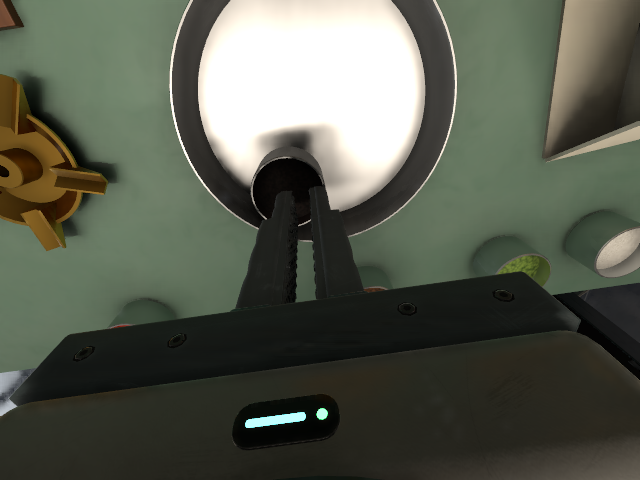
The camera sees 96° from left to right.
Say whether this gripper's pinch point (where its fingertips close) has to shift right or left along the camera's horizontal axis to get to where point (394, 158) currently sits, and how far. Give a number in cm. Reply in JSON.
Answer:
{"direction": "right", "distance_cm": 7.7}

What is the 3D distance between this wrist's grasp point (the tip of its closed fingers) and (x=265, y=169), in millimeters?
48

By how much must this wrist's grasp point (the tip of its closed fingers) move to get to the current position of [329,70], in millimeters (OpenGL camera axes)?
(19, 103, -12)

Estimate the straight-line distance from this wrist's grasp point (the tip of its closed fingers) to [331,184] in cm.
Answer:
6.4

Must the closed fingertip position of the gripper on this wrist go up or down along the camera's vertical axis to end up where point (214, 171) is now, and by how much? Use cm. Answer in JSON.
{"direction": "up", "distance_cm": 2.9}

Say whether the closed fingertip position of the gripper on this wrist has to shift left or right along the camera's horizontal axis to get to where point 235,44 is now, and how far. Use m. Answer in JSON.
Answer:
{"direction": "left", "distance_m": 0.049}

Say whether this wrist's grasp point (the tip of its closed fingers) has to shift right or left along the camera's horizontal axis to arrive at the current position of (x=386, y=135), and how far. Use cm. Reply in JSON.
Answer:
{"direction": "right", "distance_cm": 6.8}

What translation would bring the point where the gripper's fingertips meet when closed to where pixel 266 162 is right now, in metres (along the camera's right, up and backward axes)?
(-0.027, 0.031, -0.005)

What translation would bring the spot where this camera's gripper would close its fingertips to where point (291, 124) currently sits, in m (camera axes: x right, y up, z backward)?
(-0.011, 0.069, -0.029)

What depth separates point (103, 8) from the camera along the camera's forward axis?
0.646ft

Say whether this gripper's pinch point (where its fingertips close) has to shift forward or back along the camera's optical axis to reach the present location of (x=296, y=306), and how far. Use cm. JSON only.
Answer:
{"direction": "back", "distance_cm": 12.8}

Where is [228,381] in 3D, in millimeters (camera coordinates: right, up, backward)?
(-19, -29, -60)

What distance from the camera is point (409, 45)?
0.703ft

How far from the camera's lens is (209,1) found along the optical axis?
0.17 metres

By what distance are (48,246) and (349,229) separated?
26.3 cm

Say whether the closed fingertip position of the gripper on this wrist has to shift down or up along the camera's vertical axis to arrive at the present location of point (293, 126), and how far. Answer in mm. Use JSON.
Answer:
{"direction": "up", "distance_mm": 67}

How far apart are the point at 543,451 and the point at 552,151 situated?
300mm

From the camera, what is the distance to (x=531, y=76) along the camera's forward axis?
0.23 meters

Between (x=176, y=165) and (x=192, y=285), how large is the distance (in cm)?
12.8

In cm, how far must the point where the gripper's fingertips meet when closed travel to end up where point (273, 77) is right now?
10.1
